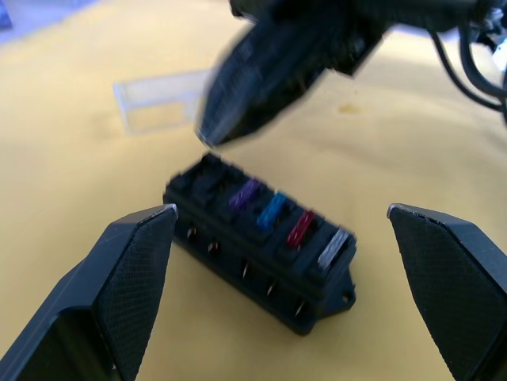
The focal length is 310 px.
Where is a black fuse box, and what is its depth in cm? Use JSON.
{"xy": [277, 250], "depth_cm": 12.8}
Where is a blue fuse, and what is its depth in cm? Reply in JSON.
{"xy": [266, 220], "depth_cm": 13.6}
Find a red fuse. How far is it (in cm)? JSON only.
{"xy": [295, 238], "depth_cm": 13.1}
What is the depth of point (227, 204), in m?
0.143
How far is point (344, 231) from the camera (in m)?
0.136
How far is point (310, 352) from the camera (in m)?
0.128
